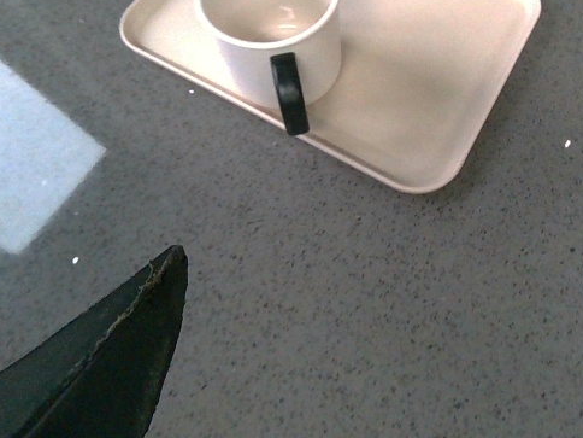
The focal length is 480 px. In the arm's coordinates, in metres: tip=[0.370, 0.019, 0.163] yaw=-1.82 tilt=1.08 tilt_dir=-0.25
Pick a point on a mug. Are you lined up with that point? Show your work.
Mug: at (269, 10)
Spot straight below the gripper: (354, 384)
Gap right in the picture ~ -0.070 m
Gap up in the picture ~ 0.262 m
Picture right, in the arm's axes = (cos(yaw), sin(yaw)) = (cos(-1.82), sin(-1.82)) = (-0.247, -0.969)
Picture up, in the arm's axes = (-sin(yaw), cos(yaw)) = (0.969, -0.247)
Move = gap right * picture right + gap up * picture up = -0.070 * (-0.247, -0.969) + 0.262 * (0.969, -0.247) = (0.271, 0.003) m
New position = tip + move = (0.370, 0.019) + (0.271, 0.003) = (0.641, 0.022) m
Length of the move = sqrt(0.271**2 + 0.003**2) = 0.271 m
Lined up (within 0.02 m)? 0.271 >= 0.02, so no
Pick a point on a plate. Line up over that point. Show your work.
Plate: at (443, 40)
Spot straight below the gripper: (354, 384)
Gap right in the picture ~ 0.071 m
Gap up in the picture ~ 0.254 m
Picture right, in the arm's axes = (cos(yaw), sin(yaw)) = (cos(-1.82), sin(-1.82)) = (-0.247, -0.969)
Picture up, in the arm's axes = (-sin(yaw), cos(yaw)) = (0.969, -0.247)
Move = gap right * picture right + gap up * picture up = 0.071 * (-0.247, -0.969) + 0.254 * (0.969, -0.247) = (0.229, -0.132) m
New position = tip + move = (0.370, 0.019) + (0.229, -0.132) = (0.599, -0.113) m
Length of the move = sqrt(0.229**2 + (-0.132)**2) = 0.264 m
Lined up before the move (within 0.02 m)? 0.264 >= 0.02, so no
